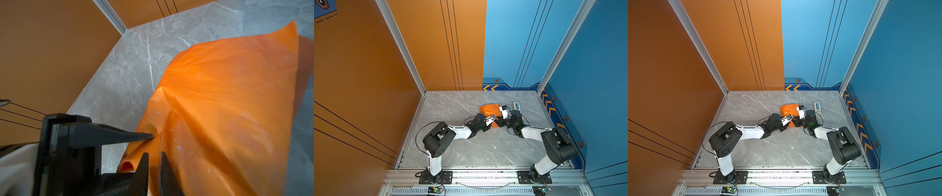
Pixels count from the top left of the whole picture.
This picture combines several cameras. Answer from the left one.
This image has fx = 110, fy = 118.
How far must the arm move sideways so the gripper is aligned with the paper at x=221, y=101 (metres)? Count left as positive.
-0.063

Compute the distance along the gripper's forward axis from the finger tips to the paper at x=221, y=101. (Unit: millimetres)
25

